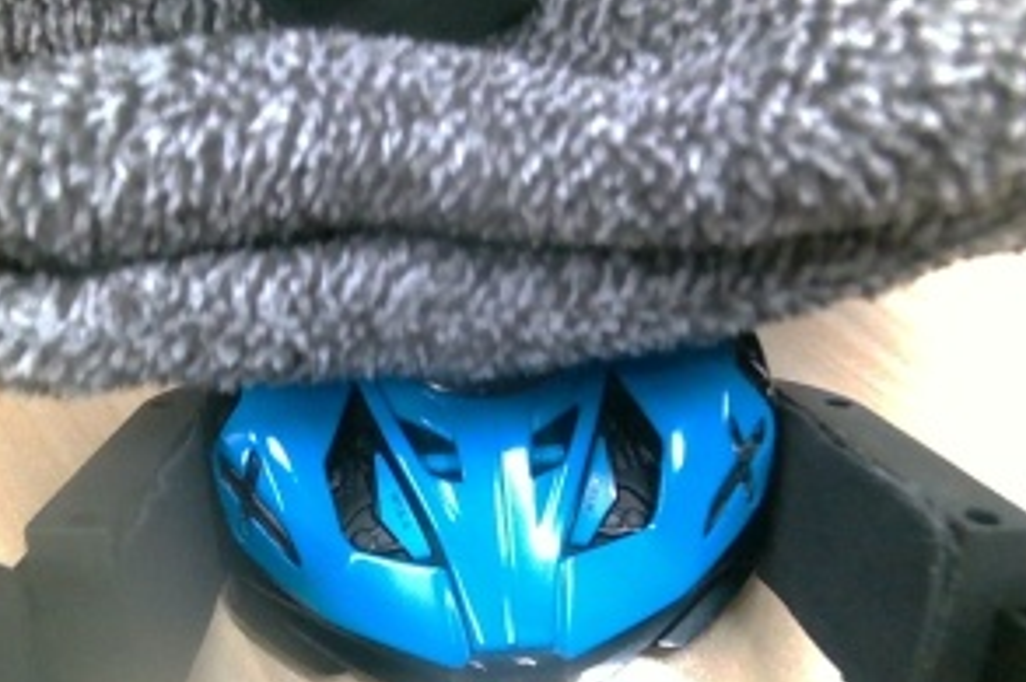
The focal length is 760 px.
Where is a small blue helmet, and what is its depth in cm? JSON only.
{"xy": [491, 533], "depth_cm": 8.5}
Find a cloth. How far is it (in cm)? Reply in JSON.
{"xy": [197, 197], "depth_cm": 5.4}
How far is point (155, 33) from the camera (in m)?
0.077
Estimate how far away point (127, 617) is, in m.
0.072
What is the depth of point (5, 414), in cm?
11.5
